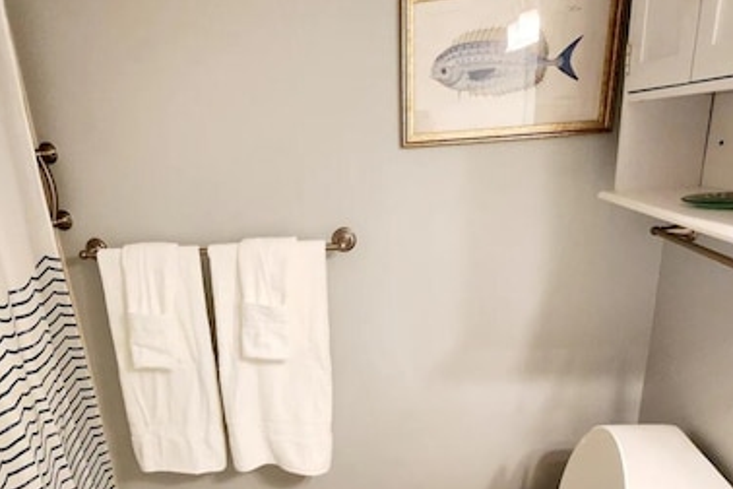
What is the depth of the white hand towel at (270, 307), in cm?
141.7
